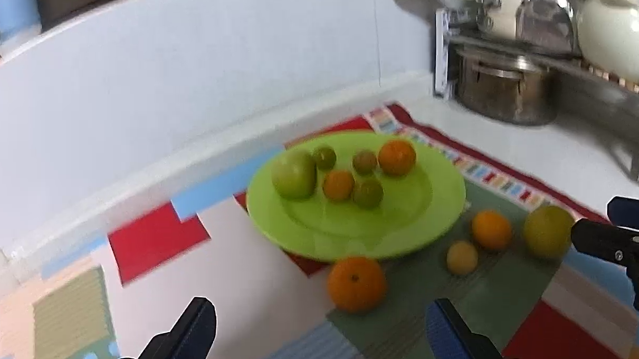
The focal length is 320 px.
Is the x-value of the green apple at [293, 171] larger than that of the small yellow fruit at [463, 256] in the image? no
Which would survive longer if the image were gradually cropped from the right: the small yellow fruit at [463, 256] or the green apple? the green apple
From the camera's view, does putting your hand on the left side of the big yellow-green fruit at [548, 225] and pushing move the big yellow-green fruit at [548, 225] toward the orange at [357, 287]? no
To keep a tool well away from the orange at [357, 287], on which side of the big yellow-green fruit at [548, 225] should it wait, left or right in the image? right
